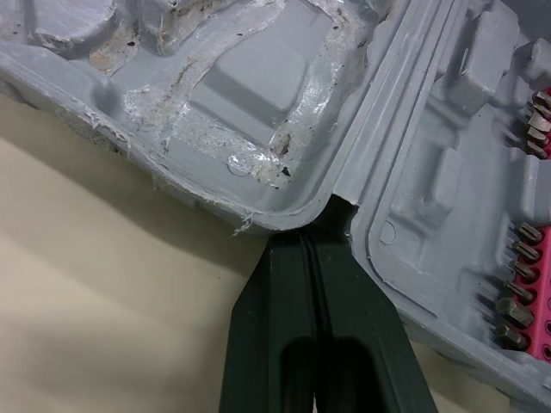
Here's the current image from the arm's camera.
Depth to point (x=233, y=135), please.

10.1 cm

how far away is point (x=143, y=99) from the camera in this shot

9.4 cm

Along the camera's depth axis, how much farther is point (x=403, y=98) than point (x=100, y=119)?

2.9 cm

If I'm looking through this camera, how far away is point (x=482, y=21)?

13.4 cm

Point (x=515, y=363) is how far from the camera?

9.0 cm

